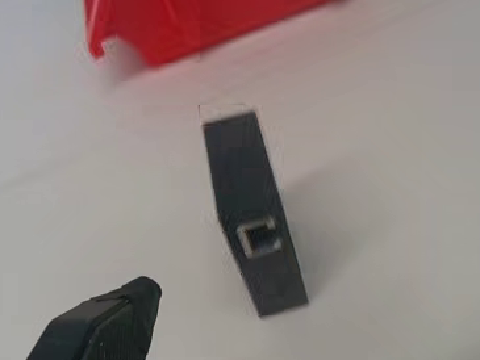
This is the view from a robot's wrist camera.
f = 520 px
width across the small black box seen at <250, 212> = 1.7 centimeters
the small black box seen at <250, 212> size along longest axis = 6.3 centimeters
